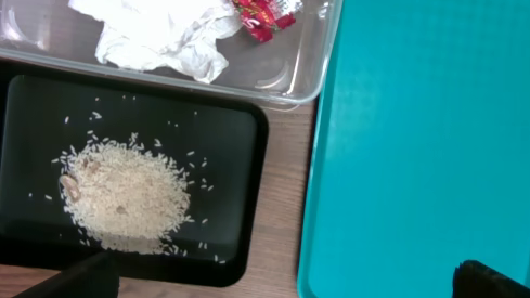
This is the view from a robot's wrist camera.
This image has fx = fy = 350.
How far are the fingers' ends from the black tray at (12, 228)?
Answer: 15.4 inches
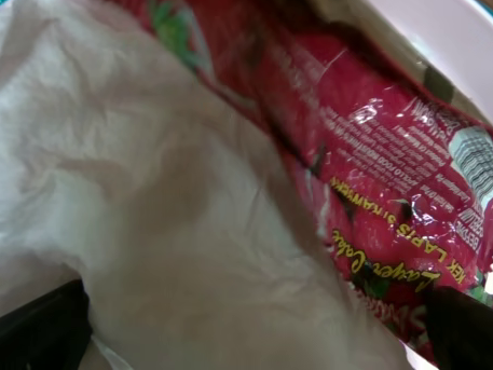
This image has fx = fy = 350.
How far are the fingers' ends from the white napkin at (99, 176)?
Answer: 2.1 inches
